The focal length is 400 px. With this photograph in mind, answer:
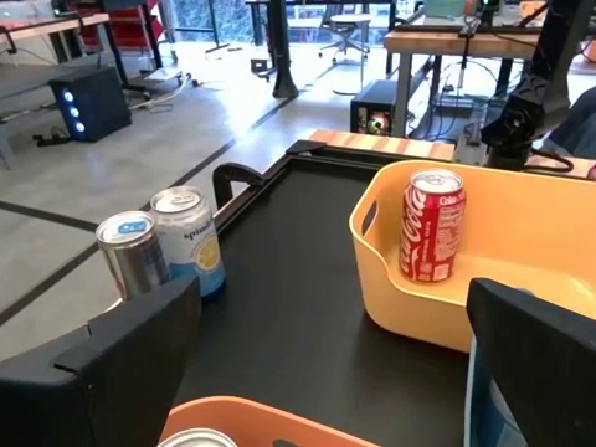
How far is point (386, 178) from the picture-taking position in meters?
0.46

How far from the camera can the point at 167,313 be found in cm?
8.5

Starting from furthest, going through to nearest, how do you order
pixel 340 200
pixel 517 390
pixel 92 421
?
pixel 340 200 → pixel 517 390 → pixel 92 421

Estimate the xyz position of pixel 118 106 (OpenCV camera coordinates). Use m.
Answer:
(-1.509, -0.986, 3.379)

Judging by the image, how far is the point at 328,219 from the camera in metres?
0.60

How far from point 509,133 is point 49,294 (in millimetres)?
1883

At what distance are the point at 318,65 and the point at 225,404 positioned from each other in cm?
485.4

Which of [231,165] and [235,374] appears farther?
[231,165]

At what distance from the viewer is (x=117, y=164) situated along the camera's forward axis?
2.87 meters

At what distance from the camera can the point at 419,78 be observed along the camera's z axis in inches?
101.93

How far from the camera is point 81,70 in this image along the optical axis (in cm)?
322.6

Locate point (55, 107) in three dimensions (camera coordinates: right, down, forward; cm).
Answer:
(-197.7, -94.5, 326.2)

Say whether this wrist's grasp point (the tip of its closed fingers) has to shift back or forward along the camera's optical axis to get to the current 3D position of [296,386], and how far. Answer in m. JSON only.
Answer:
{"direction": "forward", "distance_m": 0.263}

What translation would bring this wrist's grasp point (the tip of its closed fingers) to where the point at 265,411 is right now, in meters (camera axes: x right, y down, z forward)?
(-0.029, 0.086, 0.115)

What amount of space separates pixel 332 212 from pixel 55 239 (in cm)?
202.5

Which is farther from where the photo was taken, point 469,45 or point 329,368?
point 469,45

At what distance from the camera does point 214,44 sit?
5.16 metres

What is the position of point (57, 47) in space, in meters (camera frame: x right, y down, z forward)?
(-2.094, -1.531, 3.490)

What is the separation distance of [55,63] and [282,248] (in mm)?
3965

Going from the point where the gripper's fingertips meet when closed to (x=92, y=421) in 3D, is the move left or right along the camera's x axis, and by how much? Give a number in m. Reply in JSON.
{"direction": "left", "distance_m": 0.042}

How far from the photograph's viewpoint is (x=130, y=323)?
7.5 centimetres

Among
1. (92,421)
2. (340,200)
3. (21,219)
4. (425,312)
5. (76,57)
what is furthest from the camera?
(76,57)

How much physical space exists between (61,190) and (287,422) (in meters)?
2.85

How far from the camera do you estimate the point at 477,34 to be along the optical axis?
1.73m

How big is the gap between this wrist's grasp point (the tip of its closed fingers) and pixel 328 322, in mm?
339

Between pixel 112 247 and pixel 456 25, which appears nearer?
pixel 112 247

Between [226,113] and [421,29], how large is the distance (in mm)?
2108
